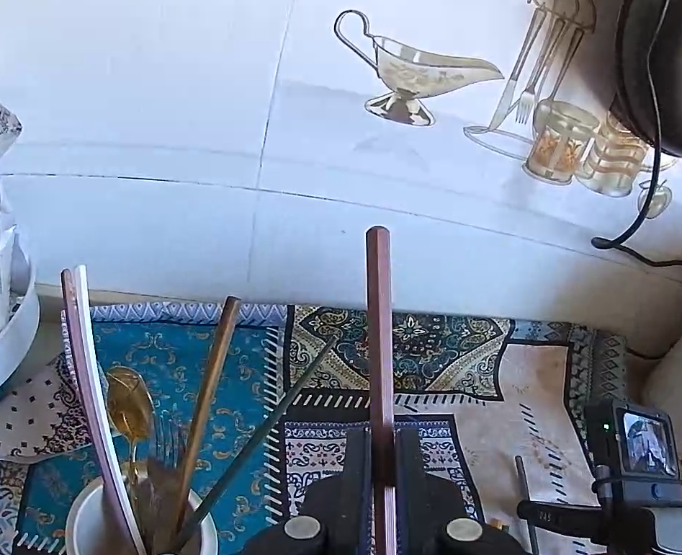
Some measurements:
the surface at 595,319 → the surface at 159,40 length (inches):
21.1
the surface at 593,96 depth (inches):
12.3
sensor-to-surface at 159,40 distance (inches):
10.9
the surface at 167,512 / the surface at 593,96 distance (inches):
17.4
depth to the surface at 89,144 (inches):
12.6
